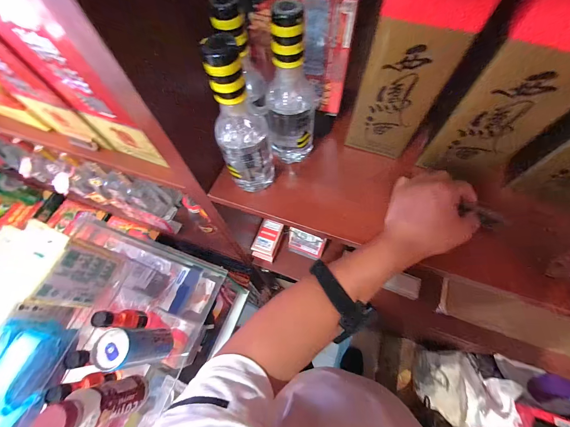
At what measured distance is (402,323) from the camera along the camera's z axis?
3.645 ft

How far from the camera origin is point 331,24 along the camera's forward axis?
293mm

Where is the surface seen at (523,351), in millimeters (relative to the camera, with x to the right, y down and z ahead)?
(687, 398, 730)

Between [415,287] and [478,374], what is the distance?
15.12 inches

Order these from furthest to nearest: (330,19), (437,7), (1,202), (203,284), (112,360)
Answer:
(1,202), (203,284), (112,360), (330,19), (437,7)

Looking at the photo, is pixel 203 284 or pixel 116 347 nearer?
pixel 116 347

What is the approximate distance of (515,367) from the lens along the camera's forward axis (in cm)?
74.3

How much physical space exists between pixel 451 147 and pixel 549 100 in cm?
10.0

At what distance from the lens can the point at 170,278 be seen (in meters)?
0.648

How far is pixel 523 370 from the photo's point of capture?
728 millimetres

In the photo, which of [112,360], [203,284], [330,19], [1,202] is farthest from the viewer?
[1,202]

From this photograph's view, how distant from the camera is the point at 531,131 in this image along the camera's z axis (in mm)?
283

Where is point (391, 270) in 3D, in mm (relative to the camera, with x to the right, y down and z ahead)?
(121, 64, 286)

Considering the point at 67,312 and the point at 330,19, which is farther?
the point at 67,312

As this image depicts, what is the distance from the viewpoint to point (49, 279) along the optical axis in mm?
343

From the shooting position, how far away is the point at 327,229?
39.1cm

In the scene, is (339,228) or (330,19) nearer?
(330,19)

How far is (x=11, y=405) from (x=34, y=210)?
85.1 cm

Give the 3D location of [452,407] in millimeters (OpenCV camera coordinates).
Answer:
(475, 549, 717)

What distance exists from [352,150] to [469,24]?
206 millimetres

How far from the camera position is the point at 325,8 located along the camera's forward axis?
0.920 ft

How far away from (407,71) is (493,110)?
104 millimetres

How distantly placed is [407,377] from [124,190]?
117.6cm
